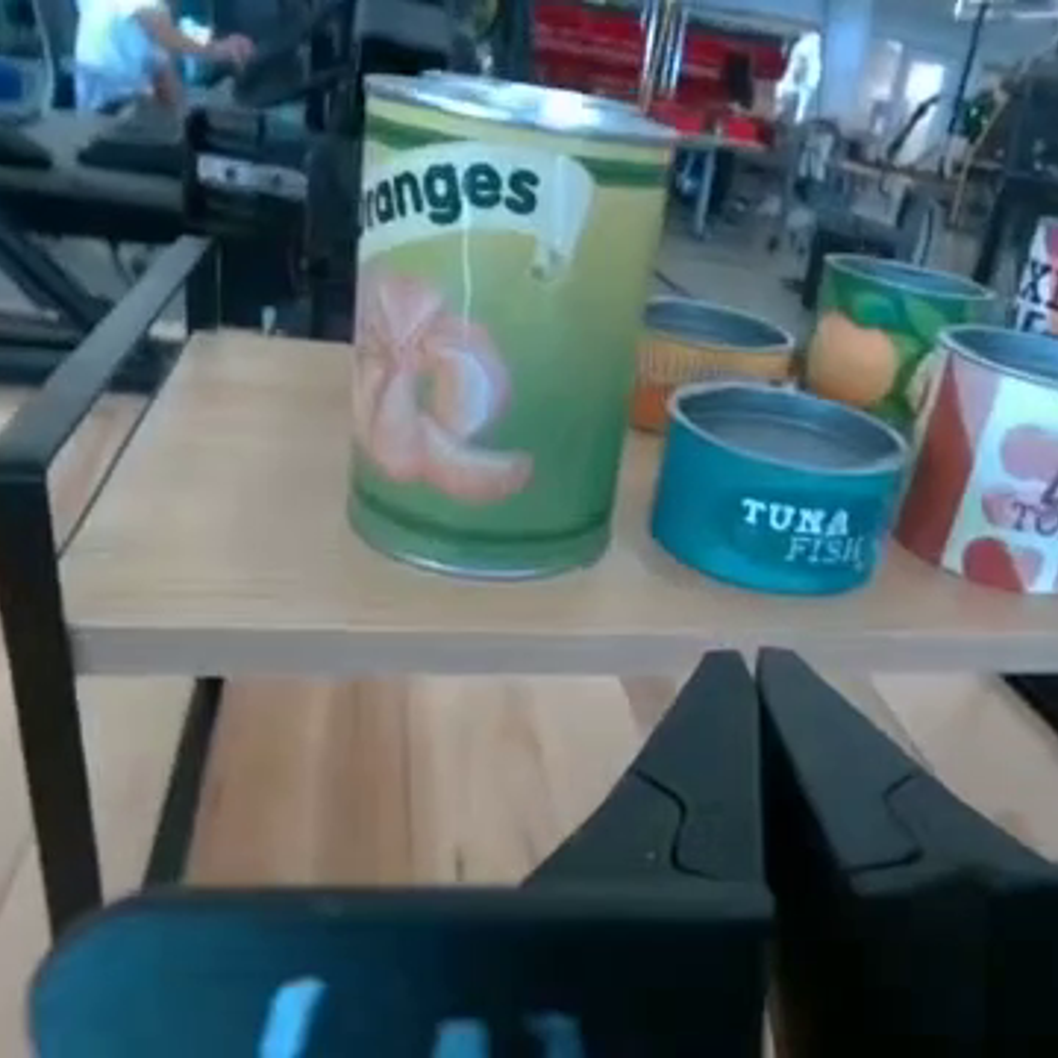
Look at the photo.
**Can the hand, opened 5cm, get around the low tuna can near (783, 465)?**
no

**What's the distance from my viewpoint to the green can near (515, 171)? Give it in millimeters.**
The depth is 195mm.

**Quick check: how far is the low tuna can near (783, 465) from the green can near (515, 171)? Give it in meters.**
0.10m or so.

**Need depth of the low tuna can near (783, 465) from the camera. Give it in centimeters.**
Roughly 24cm from the viewpoint.

